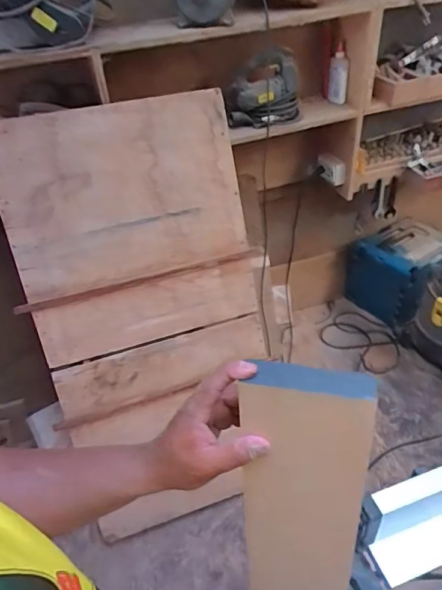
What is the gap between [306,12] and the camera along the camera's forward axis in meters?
1.132

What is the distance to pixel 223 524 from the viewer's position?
4.729ft

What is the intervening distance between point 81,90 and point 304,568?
118.7 cm

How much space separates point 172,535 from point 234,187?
106.7 centimetres

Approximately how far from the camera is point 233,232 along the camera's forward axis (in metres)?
1.240

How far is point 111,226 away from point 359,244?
3.993 feet

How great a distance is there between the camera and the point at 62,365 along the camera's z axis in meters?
1.210

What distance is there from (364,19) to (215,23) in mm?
393

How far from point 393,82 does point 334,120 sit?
0.207m

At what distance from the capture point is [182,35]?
1.083 m

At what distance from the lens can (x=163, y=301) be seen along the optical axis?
1.245 m

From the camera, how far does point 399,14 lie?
121.7 cm

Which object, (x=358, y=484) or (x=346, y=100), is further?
(x=346, y=100)

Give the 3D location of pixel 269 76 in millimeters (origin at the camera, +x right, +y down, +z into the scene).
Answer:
(130, -589, 1221)

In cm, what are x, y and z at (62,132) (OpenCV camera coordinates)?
(-36.7, -37.7, 105.3)

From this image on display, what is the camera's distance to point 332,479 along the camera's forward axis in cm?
43.0

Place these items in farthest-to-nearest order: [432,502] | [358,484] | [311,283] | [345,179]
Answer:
1. [311,283]
2. [345,179]
3. [432,502]
4. [358,484]

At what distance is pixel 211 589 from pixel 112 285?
0.909 meters

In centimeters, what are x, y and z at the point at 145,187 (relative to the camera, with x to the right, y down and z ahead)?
(-19.2, -27.1, 114.7)

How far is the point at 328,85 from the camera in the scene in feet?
4.449

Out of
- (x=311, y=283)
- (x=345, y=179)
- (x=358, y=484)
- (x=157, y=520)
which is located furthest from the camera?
(x=311, y=283)

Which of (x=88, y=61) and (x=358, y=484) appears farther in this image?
(x=88, y=61)

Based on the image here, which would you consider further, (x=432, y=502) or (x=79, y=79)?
(x=79, y=79)
